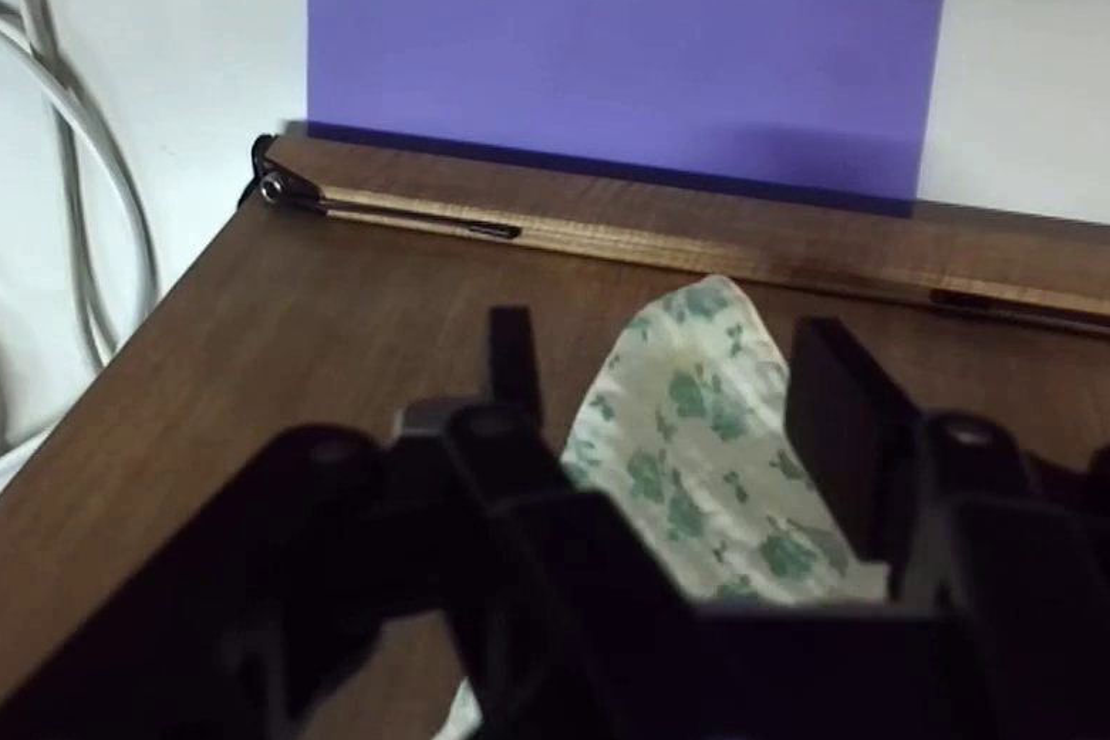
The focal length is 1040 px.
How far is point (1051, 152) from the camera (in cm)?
40.3
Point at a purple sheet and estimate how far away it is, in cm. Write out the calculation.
Pixel: (729, 75)
Endpoints: (308, 61), (929, 92)
Span in the image = √((929 - 308)² + (92 - 61)²) = 622 px
True span ≈ 26.1 cm
Depth = focal length · true span / span in the image = 1040 · 26.1 / 622 = 43.6 cm
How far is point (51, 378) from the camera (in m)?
0.546
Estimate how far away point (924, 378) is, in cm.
35.7
